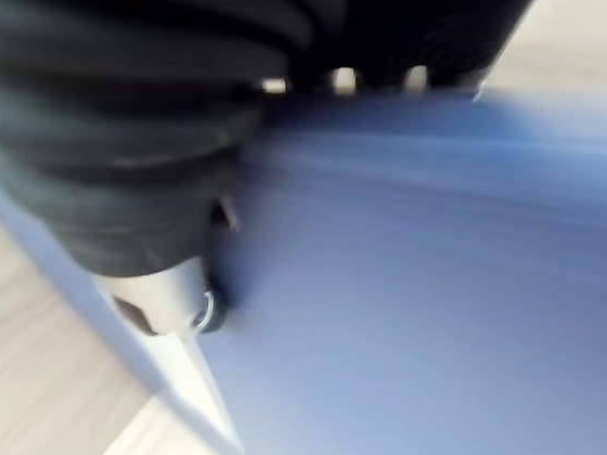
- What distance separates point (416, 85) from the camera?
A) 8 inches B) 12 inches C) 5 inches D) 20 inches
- C
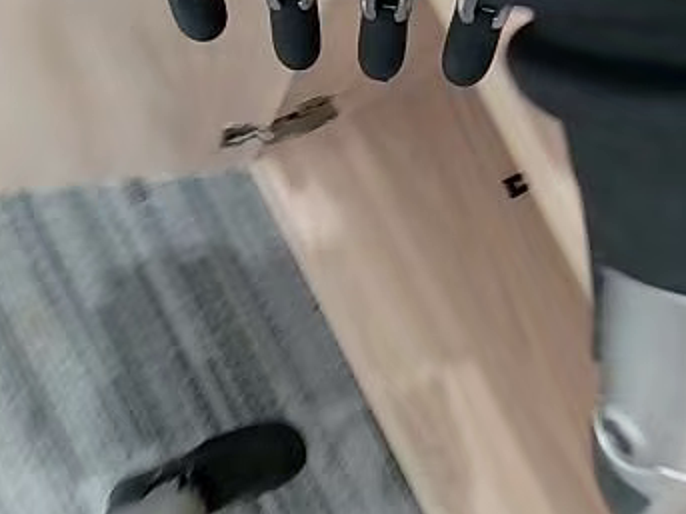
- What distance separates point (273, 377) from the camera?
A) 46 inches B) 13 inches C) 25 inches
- C
